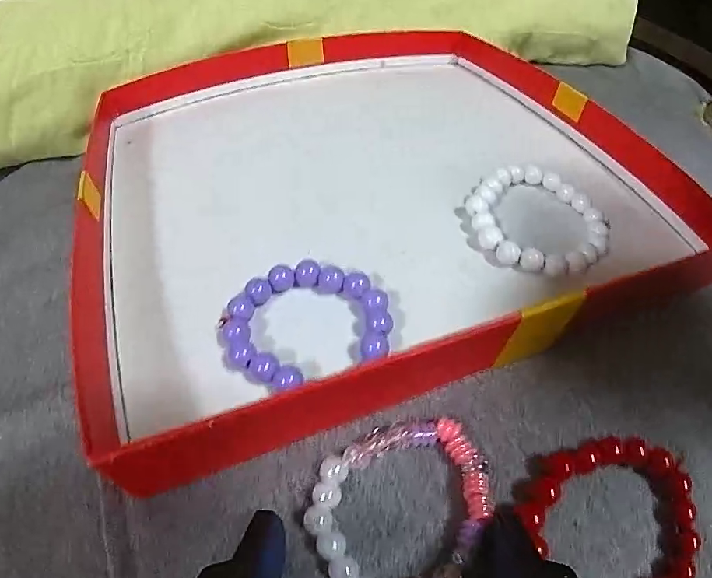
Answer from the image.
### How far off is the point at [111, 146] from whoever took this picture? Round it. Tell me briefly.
About 26 cm.

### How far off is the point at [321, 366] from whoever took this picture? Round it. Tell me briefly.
About 15 cm.

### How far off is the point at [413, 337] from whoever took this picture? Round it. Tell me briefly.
About 15 cm.

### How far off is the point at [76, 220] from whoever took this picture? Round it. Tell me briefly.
About 17 cm.

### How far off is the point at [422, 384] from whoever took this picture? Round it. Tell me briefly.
About 14 cm.

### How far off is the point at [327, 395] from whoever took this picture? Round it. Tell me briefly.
About 12 cm.

